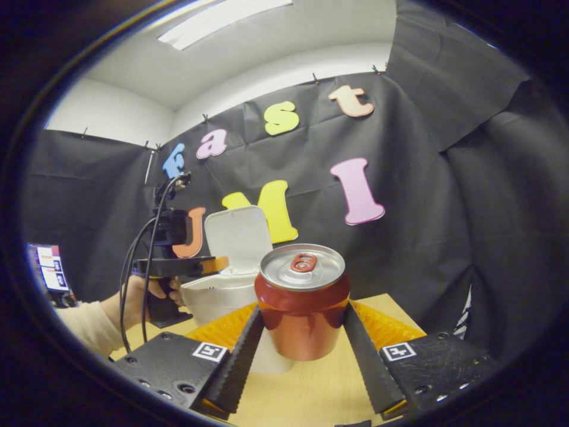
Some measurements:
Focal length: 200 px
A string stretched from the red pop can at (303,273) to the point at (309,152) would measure 83 centimetres.
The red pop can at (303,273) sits 11 centimetres from the camera.
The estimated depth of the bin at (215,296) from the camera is 30 centimetres.
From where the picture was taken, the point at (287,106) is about 94 centimetres away.
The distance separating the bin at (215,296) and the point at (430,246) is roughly 75 centimetres.
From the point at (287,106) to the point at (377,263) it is 104 centimetres.
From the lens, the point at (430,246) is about 57 centimetres away.
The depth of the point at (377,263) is 67 centimetres.
